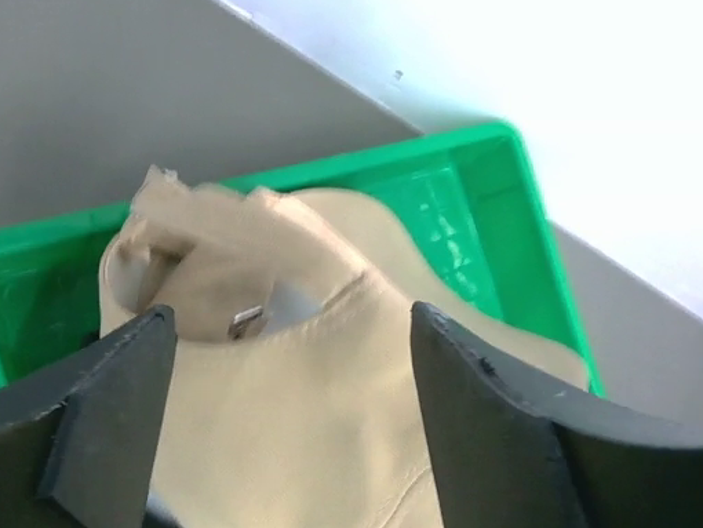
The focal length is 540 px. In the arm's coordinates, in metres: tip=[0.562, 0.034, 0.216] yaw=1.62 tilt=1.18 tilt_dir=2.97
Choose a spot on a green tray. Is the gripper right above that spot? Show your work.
Green tray: at (462, 188)
Spot straight below the gripper: (143, 352)
Error right in the image ≈ 0.243 m
Error up in the image ≈ 0.136 m
Image right, in the arm's axes = (cos(yaw), sin(yaw)) = (cos(1.62), sin(1.62)) = (-0.049, 0.999)
Image up, in the arm's axes = (-sin(yaw), cos(yaw)) = (-0.999, -0.049)
Move = error right × image right + error up × image up = 0.243 × (-0.049, 0.999) + 0.136 × (-0.999, -0.049) = (-0.148, 0.236) m
Goal = tip + move = (0.562, 0.034) + (-0.148, 0.236) = (0.414, 0.270) m
Distance to move = √((-0.148)² + 0.236²) = 0.279 m
Lined up (within 0.02 m)? 0.279 ≥ 0.02, so no
